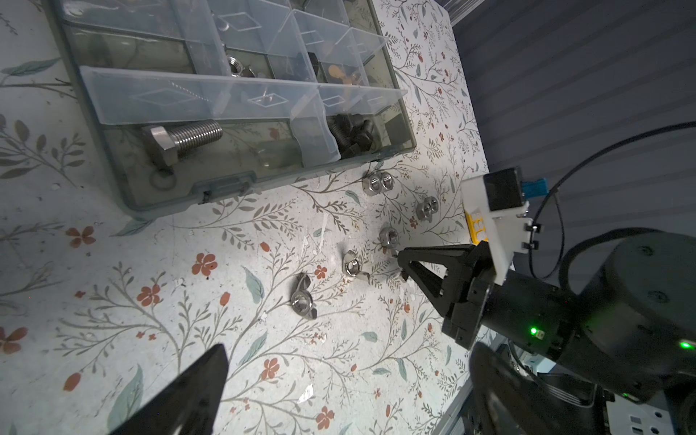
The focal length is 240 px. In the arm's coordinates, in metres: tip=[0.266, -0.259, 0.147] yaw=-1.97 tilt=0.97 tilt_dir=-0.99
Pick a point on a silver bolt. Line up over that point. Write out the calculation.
Silver bolt: at (168, 144)
Where the gripper would land: (239, 328)
Offset right in the image ≈ -0.068 m
Offset up in the image ≈ 0.111 m
Image right, in the arm's axes = (cos(yaw), sin(yaw)) = (cos(-1.97), sin(-1.97)) = (-0.389, -0.921)
Image up, in the arm's axes = (-sin(yaw), cos(yaw)) = (0.921, -0.389)
Move = offset right × image right + offset up × image up = -0.068 × (-0.389, -0.921) + 0.111 × (0.921, -0.389) = (0.129, 0.019) m
Target = tip + move = (0.266, -0.259) + (0.129, 0.019) = (0.395, -0.240) m
Length of the move = √(0.129² + 0.019²) = 0.130 m
Lined up before the move (within 0.02 m)? 0.130 ≥ 0.02, so no
